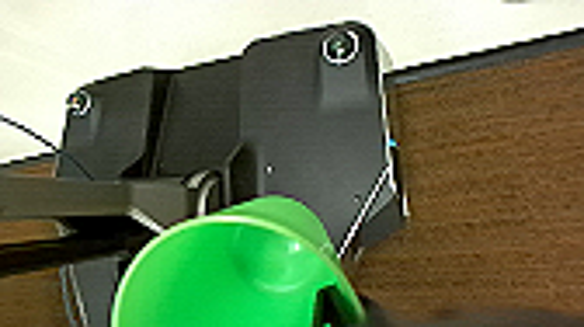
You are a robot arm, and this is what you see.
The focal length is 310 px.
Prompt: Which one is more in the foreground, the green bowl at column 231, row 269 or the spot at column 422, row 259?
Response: the green bowl at column 231, row 269

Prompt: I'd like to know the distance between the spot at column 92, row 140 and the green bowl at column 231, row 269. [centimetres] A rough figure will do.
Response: 57 cm

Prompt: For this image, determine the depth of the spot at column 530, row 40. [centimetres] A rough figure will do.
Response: 66 cm

